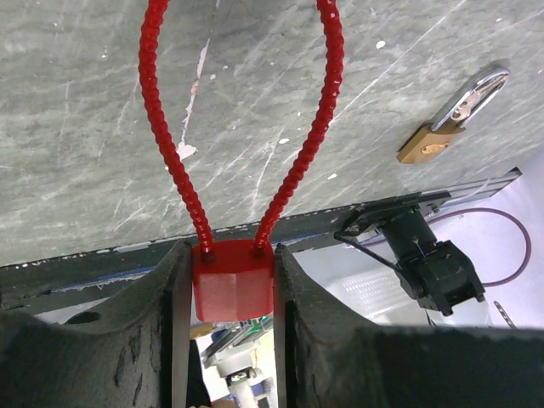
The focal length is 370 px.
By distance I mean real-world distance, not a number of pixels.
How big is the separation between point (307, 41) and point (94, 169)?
154 millimetres

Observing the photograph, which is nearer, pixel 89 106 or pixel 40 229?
pixel 89 106

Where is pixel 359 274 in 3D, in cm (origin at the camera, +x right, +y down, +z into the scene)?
(21.1, 17.3, 90.5)

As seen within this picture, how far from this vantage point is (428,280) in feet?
1.59

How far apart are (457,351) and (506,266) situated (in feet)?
2.73

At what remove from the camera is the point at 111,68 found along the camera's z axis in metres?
0.18

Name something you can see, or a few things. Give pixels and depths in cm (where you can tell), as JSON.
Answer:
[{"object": "red cable lock", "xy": [232, 280]}, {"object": "padlock", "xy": [427, 144], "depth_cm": 37.5}]

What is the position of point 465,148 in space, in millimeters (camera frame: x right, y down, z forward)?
(238, -69, 464)

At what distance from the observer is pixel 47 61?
0.16 metres

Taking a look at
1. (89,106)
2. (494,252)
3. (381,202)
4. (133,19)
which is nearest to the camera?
(133,19)

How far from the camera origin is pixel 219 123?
0.24 meters

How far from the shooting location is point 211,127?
24.3 cm

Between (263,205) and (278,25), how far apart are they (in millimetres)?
208

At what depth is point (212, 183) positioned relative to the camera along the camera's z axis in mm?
303

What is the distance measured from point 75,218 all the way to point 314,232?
323 mm

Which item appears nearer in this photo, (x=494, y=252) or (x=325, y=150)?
(x=325, y=150)

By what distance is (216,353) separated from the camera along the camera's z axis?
40.98 inches

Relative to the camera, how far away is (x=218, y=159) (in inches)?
10.95
